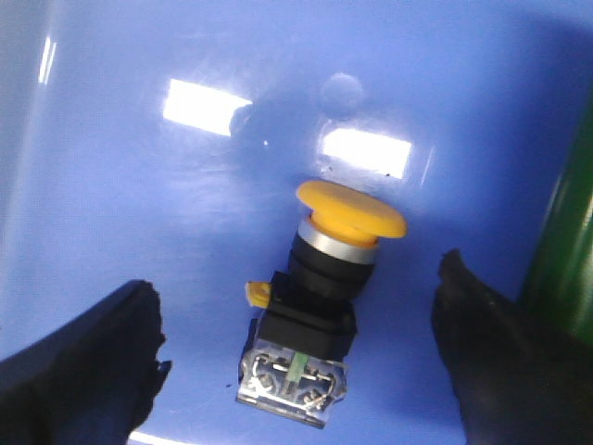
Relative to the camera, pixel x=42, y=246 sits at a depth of 16.9cm.
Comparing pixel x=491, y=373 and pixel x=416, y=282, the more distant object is pixel x=416, y=282.
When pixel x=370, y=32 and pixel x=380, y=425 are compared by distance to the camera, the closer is pixel x=370, y=32.
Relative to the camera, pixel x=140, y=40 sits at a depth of 15.7cm.
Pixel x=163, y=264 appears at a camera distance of 17.1cm.
